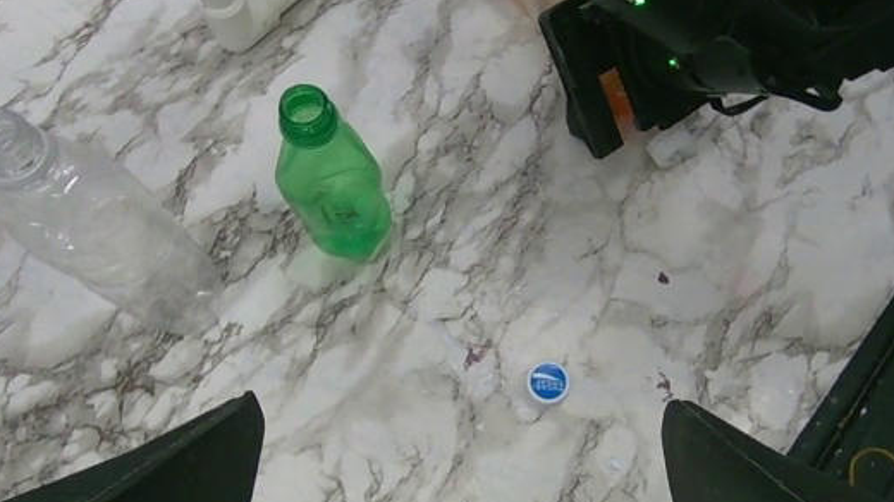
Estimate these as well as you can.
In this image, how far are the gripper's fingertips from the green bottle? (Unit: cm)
26.6
